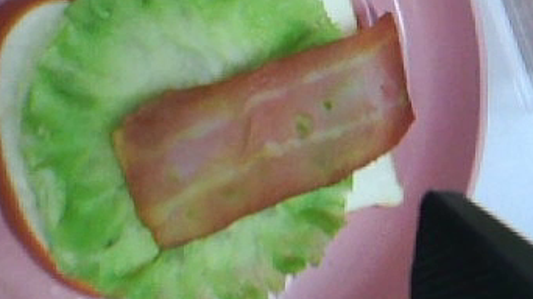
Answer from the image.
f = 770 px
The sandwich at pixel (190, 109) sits 23 cm from the camera.
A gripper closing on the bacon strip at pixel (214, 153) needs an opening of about 4 cm.
